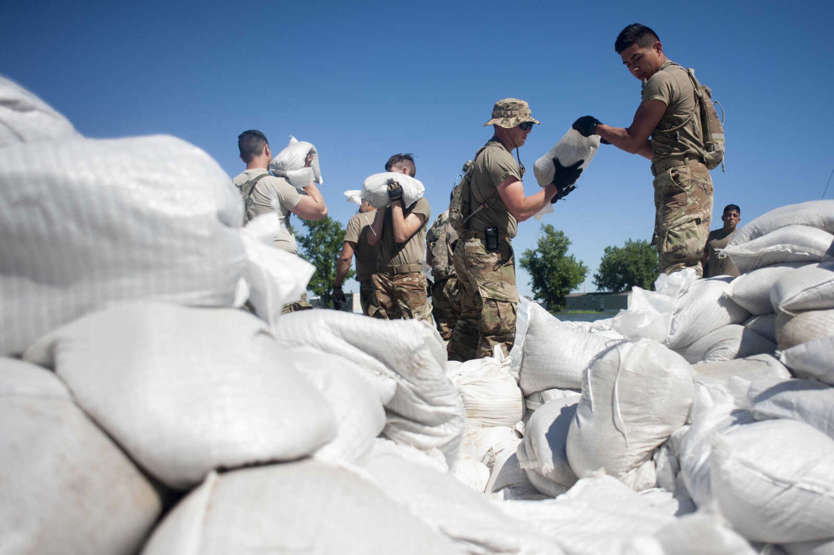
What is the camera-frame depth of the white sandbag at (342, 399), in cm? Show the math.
Opposite edges: (317, 350), (350, 463)
Actual size across the line of sight ≈ 22.2 cm
Apparent size = √((350 − 317)² + (463 − 350)²) = 118 px
Focal length ≈ 500 px
Distance = focal length × actual size ÷ apparent size = 500 × 22.2 ÷ 118 = 94.1 cm
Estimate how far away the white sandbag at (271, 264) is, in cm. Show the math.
Opposite edges: (240, 230), (291, 303)
Actual size across the line of sight ≈ 18.6 cm
Apparent size = √((291 − 240)² + (303 − 230)²) = 89 px
Distance = focal length × actual size ÷ apparent size = 500 × 18.6 ÷ 89 = 104.5 cm
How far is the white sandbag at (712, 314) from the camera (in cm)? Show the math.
Opposite edges: (664, 343), (743, 308)
Actual size across the line of sight ≈ 32.5 cm
Apparent size = √((743 − 664)² + (343 − 308)²) = 86 px
Distance = focal length × actual size ÷ apparent size = 500 × 32.5 ÷ 86 = 189.0 cm
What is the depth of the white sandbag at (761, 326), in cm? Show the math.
Opposite edges: (743, 324), (775, 324)
Actual size across the line of sight ≈ 11.4 cm
Apparent size = 775 − 743 = 32 px
Distance = focal length × actual size ÷ apparent size = 500 × 11.4 ÷ 32 = 178.1 cm
